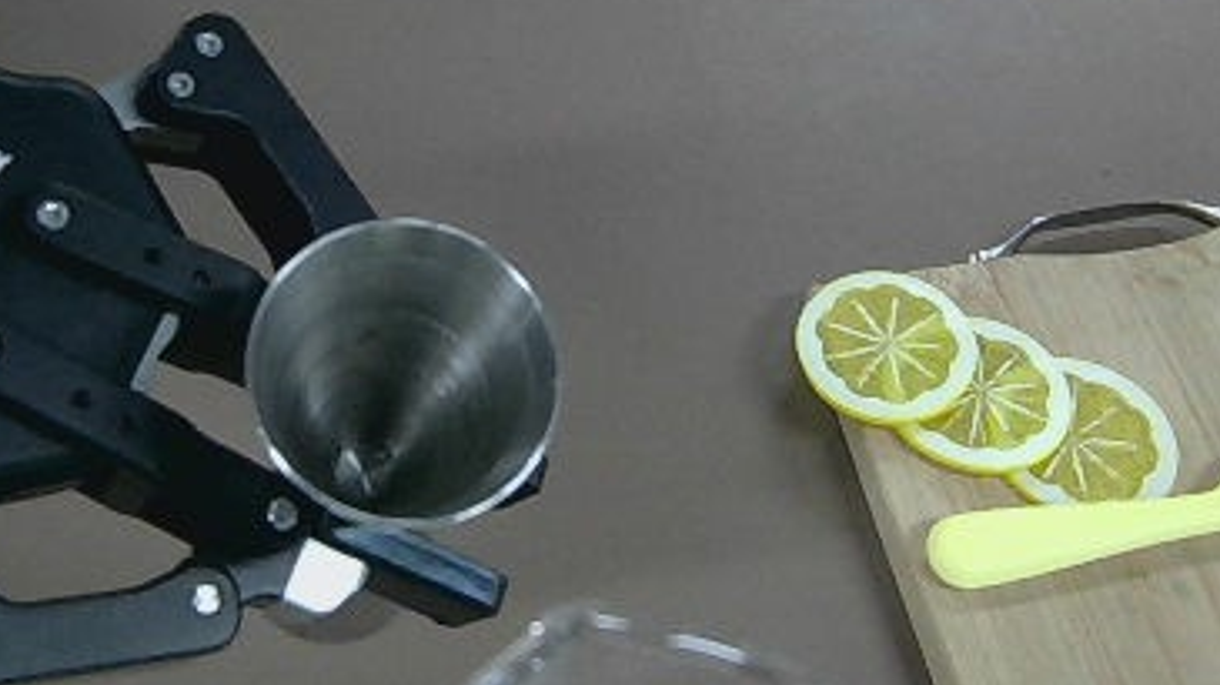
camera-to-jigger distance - 10 inches
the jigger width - 2 inches
